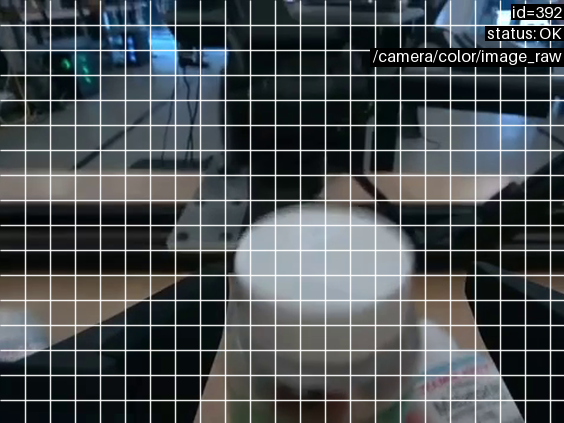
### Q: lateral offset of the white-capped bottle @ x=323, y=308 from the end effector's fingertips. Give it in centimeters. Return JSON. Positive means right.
{"right_cm": -0.8}

